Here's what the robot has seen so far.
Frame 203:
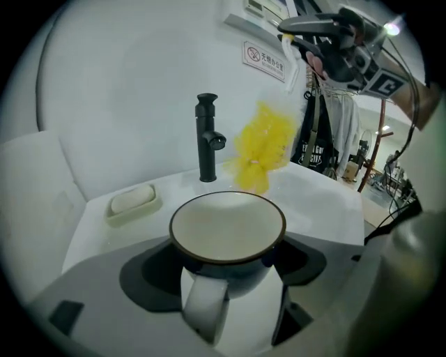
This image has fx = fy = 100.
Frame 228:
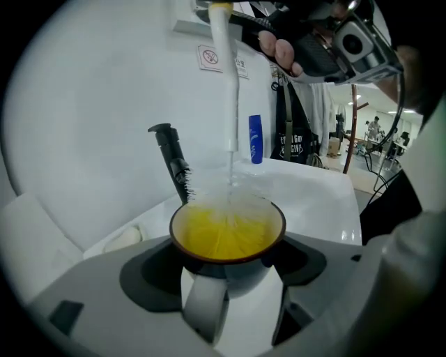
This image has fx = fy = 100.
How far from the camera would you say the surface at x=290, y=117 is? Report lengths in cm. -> 42.5 centimeters
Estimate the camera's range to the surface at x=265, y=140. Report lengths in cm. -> 53.0 centimeters
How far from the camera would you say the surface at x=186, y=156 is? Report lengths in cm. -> 31.0 centimeters
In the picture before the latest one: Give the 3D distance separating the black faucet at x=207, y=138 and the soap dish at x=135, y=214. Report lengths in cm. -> 19.3 centimeters
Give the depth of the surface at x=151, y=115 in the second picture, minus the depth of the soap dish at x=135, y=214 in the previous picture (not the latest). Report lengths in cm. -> 5.9 centimeters
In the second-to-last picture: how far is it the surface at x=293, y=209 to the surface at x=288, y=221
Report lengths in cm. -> 3.8 centimeters
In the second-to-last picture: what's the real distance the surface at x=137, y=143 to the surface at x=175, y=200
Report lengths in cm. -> 19.2 centimeters
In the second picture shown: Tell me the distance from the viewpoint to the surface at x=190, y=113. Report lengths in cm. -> 28.1 centimeters
